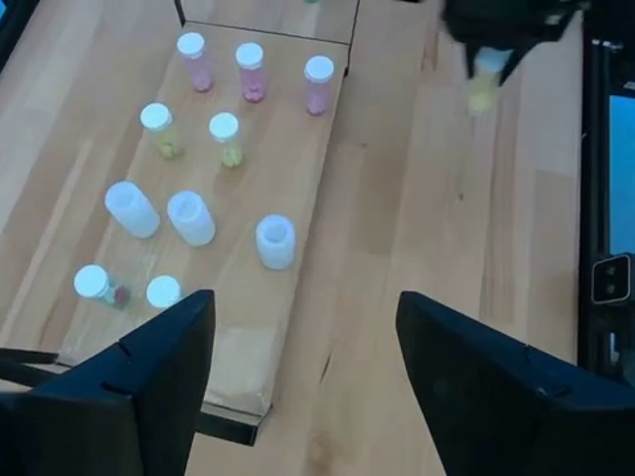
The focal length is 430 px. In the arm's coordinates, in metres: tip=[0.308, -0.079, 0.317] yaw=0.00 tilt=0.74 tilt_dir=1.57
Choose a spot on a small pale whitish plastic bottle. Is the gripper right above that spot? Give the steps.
Small pale whitish plastic bottle: pixel (155, 117)
Going straight down, the gripper lands at: (281, 391)
Error right in the picture ≈ -0.115 m
Error up in the picture ≈ 0.232 m
Picture right, in the arm's axes = (cos(yaw), sin(yaw)) = (cos(0.00), sin(0.00)) = (1.000, 0.000)
Picture up, in the arm's axes = (-sin(yaw), cos(yaw)) = (0.000, 1.000)
Move = error right × picture right + error up × picture up = -0.115 × (1.000, 0.000) + 0.232 × (0.000, 1.000) = (-0.115, 0.232) m
New position = tip + move = (0.308, -0.079) + (-0.115, 0.232) = (0.193, 0.153) m
Distance to move = √((-0.115)² + 0.232²) = 0.259 m
Lined up (within 0.02 m)? 0.259 ≥ 0.02, so no
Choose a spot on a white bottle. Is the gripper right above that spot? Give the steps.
White bottle: pixel (128, 206)
Going straight down, the gripper lands at: (281, 391)
Error right in the picture ≈ -0.131 m
Error up in the picture ≈ 0.144 m
Picture right, in the arm's axes = (cos(yaw), sin(yaw)) = (cos(0.00), sin(0.00)) = (1.000, 0.000)
Picture up, in the arm's axes = (-sin(yaw), cos(yaw)) = (0.000, 1.000)
Move = error right × picture right + error up × picture up = -0.131 × (1.000, 0.000) + 0.144 × (0.000, 1.000) = (-0.131, 0.144) m
New position = tip + move = (0.308, -0.079) + (-0.131, 0.144) = (0.177, 0.065) m
Distance to move = √((-0.131)² + 0.144²) = 0.195 m
Lined up (within 0.02 m)? 0.195 ≥ 0.02, so no
